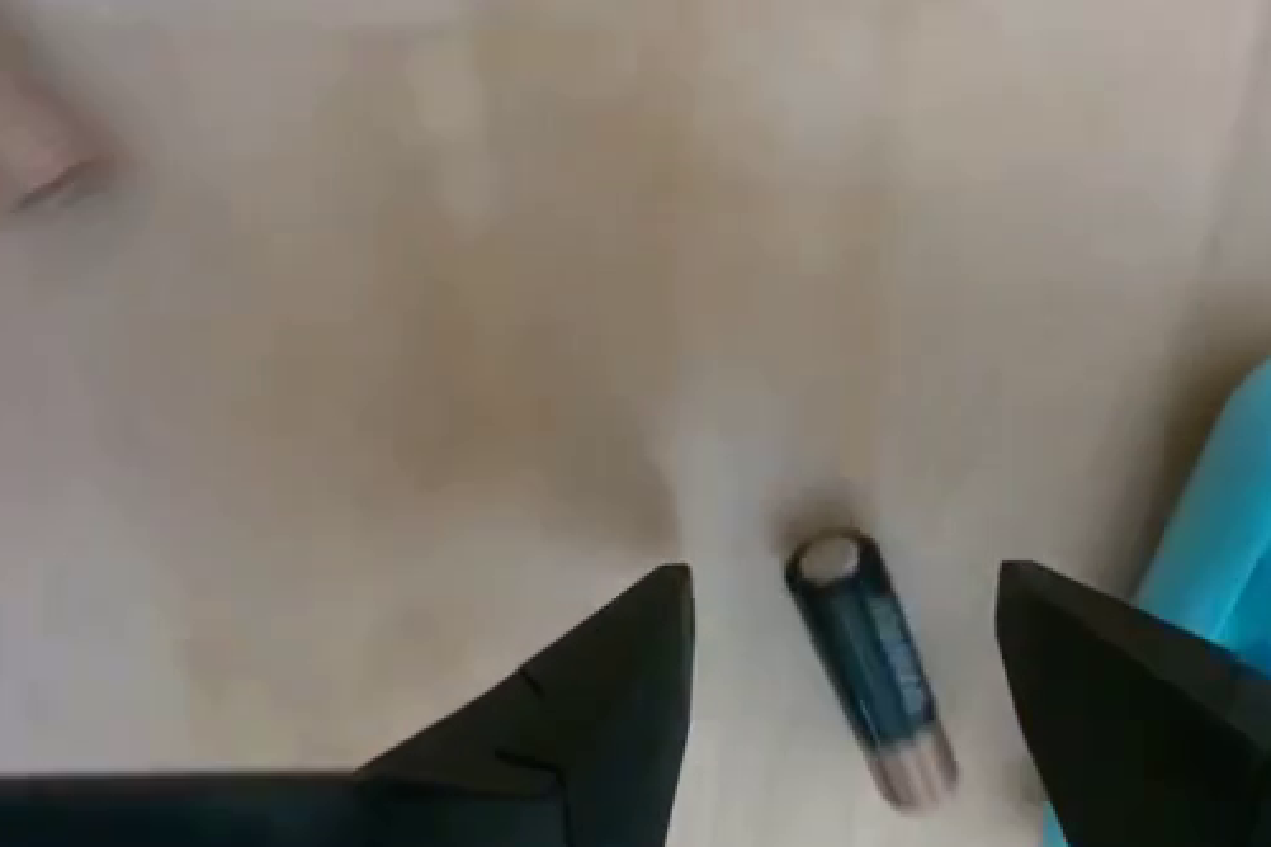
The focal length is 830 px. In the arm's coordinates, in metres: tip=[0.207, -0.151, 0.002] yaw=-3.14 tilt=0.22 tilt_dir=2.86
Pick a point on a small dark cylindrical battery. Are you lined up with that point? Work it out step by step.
Small dark cylindrical battery: at (840, 584)
Spot straight below the gripper: (841, 589)
Gap right in the image ≈ 0.000 m
Gap up in the image ≈ 0.001 m
Image right, in the arm's axes = (cos(yaw), sin(yaw)) = (cos(-3.14), sin(-3.14)) = (-1.000, -0.002)
Image up, in the arm's axes = (-sin(yaw), cos(yaw)) = (0.002, -1.000)
Move = gap right × image right + gap up × image up = 0.000 × (-1.000, -0.002) + 0.001 × (0.002, -1.000) = (0.000, -0.001) m
Goal = tip + move = (0.207, -0.151) + (0.000, -0.001) = (0.207, -0.152) m
Length of the move = √(0.000² + (-0.001)²) = 0.001 m
Lined up (within 0.02 m)? 0.001 < 0.02, so yes
